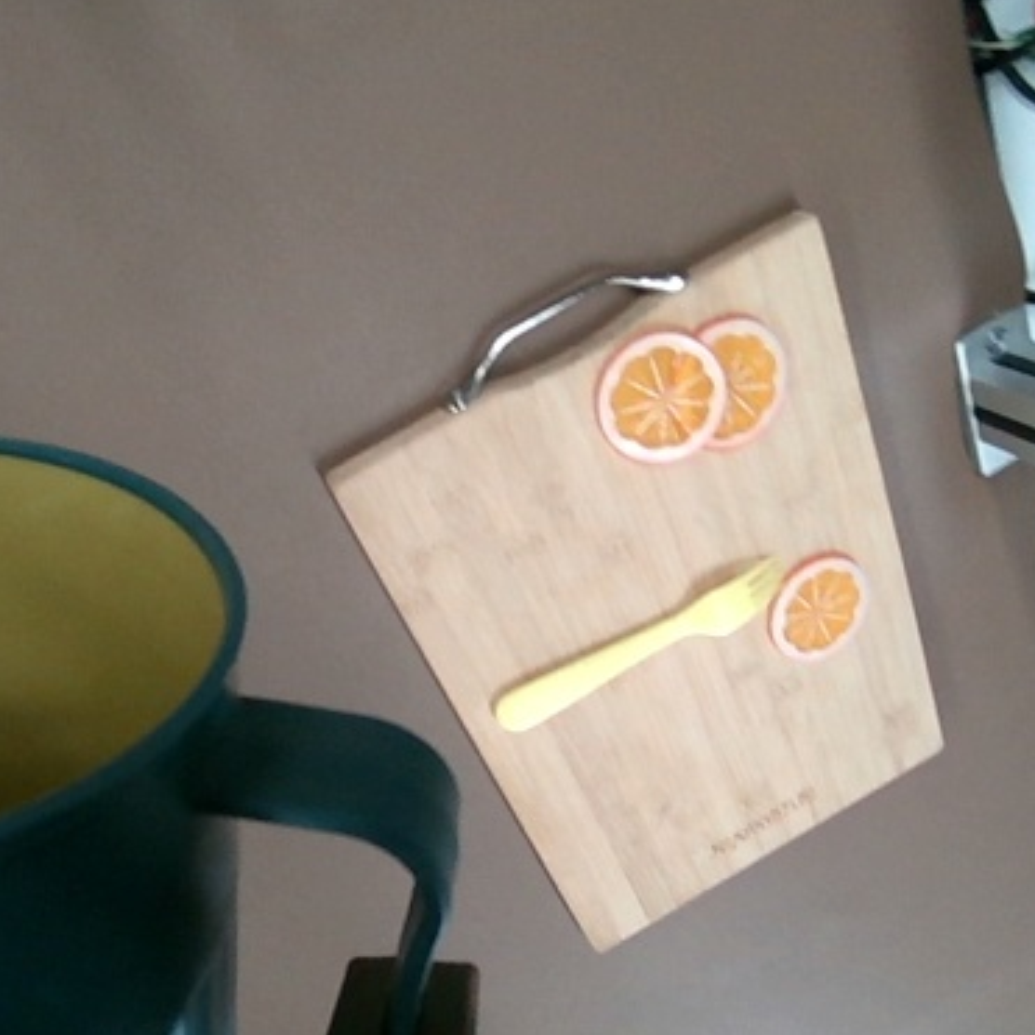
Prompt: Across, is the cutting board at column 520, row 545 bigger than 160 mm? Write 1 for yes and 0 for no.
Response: 1

